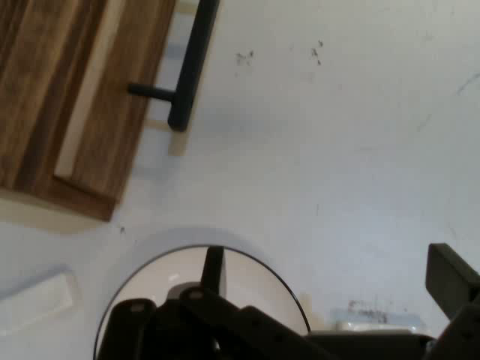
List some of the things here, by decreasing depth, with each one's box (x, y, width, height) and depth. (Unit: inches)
- white rectangular block: [0, 274, 75, 63], 16.7 in
- white plate with black rim: [94, 246, 216, 111], 16.2 in
- brown wooden drawer box: [0, 0, 176, 220], 12.9 in

